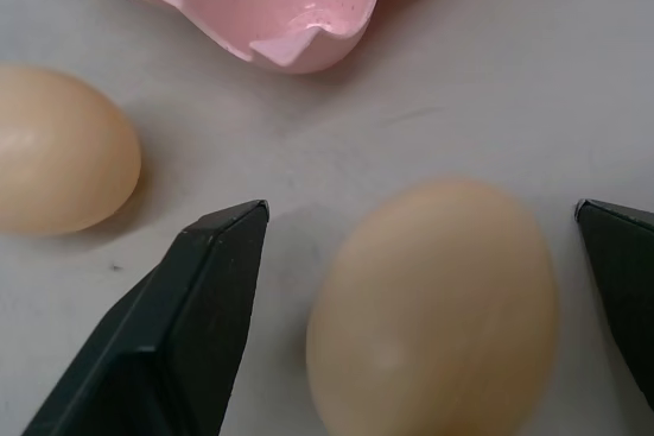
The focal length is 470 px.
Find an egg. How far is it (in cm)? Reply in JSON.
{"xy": [433, 317], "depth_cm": 6.9}
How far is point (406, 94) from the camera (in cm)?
12.8
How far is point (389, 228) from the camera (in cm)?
7.6
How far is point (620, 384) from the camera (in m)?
0.087
